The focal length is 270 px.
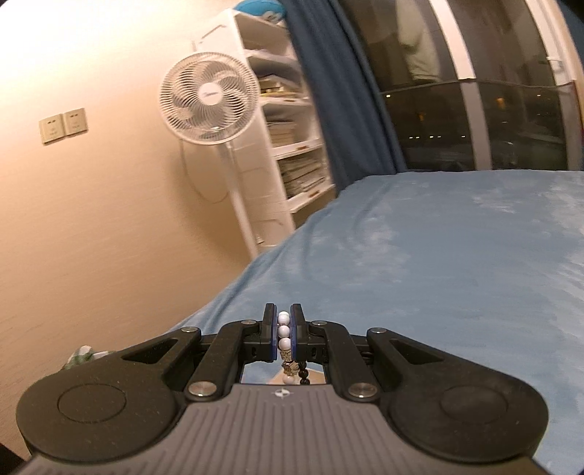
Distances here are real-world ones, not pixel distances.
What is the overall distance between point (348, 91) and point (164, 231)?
1047 mm

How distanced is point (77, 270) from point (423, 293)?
0.939 metres

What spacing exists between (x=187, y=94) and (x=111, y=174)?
371 mm

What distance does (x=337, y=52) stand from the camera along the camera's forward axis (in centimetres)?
107.8

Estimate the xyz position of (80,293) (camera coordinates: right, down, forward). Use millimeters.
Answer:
(-657, 152, 695)

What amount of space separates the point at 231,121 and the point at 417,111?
3.164 feet

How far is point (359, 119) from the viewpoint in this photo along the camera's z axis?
1202 millimetres

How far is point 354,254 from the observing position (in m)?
0.631

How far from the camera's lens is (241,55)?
883 millimetres

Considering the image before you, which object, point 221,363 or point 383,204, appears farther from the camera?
point 383,204

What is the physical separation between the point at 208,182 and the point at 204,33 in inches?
27.94

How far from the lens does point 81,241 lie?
0.701m

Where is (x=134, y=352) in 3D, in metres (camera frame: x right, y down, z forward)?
(-0.045, 0.032, 0.069)

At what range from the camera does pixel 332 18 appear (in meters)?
0.987

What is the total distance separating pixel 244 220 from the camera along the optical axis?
1.019 metres

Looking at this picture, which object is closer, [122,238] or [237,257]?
[122,238]

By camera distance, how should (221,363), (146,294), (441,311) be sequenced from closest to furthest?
(221,363) → (441,311) → (146,294)

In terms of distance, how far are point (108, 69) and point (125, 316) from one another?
90.7 centimetres

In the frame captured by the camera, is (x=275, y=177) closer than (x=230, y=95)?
No

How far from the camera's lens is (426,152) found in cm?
122.9

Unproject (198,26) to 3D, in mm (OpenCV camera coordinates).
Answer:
(-414, -1057, 948)

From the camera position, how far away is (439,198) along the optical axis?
2.752 ft

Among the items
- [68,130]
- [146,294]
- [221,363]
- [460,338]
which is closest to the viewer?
[221,363]
